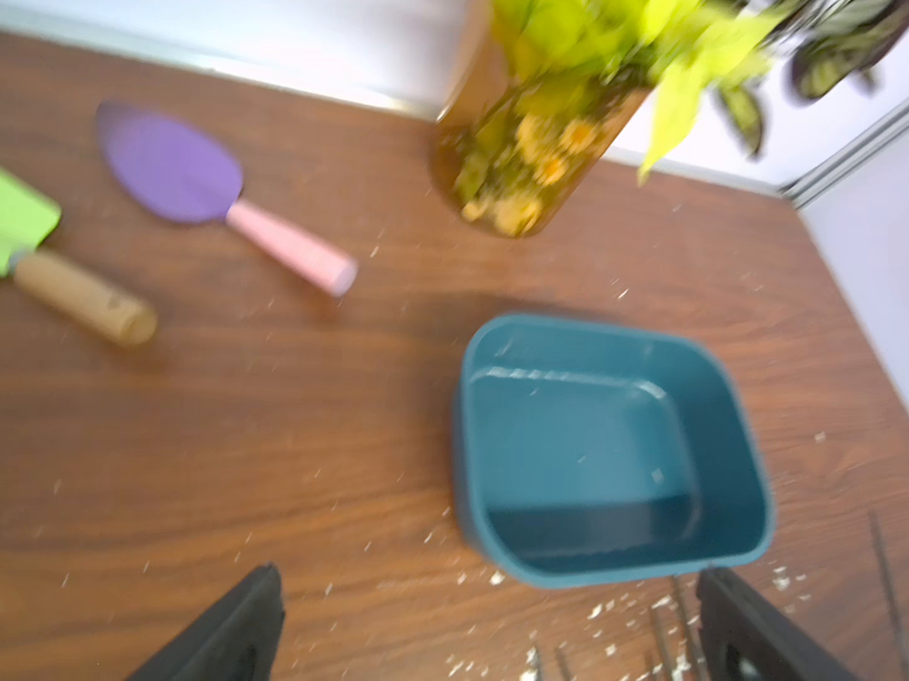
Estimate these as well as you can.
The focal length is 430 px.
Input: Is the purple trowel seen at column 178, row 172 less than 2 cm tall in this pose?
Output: No.
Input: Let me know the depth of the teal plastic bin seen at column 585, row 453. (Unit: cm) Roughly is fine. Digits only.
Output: 35
